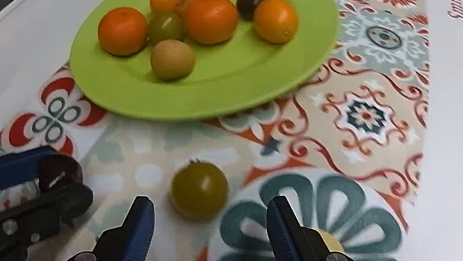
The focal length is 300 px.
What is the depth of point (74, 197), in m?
0.128
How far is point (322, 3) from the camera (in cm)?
20.7
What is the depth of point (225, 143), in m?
0.168
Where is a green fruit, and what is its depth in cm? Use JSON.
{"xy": [199, 190], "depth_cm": 13.1}
